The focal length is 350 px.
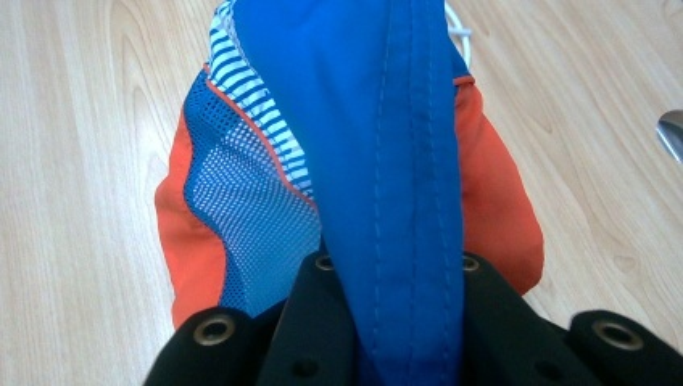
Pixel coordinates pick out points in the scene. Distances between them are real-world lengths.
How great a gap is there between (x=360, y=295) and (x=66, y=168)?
0.263 m

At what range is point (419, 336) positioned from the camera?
0.209ft

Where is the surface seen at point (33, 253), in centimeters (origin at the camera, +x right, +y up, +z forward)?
(-19.8, -3.9, 22.3)

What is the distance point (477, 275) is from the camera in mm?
75

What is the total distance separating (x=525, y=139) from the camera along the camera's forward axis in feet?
0.872

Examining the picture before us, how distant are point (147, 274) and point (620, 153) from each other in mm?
351

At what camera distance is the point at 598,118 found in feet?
0.902

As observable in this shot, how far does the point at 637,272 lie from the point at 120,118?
15.03 inches

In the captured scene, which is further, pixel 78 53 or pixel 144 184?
pixel 78 53

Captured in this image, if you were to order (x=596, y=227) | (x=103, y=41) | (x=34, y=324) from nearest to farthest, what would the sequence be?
(x=34, y=324), (x=596, y=227), (x=103, y=41)

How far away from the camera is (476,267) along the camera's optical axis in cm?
7.8

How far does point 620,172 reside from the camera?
0.261 meters

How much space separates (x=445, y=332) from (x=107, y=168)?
25.9 centimetres

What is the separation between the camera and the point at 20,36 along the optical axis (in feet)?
0.887

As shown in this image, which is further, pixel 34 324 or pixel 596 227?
pixel 596 227

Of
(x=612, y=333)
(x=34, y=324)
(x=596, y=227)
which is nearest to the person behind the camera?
(x=612, y=333)

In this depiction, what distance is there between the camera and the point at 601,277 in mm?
237

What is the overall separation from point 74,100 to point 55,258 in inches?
4.57

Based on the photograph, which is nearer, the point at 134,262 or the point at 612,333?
the point at 612,333

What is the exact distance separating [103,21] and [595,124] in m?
0.399

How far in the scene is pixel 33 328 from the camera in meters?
0.210

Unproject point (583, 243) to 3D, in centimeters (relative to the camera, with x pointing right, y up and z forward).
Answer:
(17.0, -3.6, 24.3)

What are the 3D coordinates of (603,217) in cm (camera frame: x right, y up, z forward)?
(18.9, -1.8, 25.0)
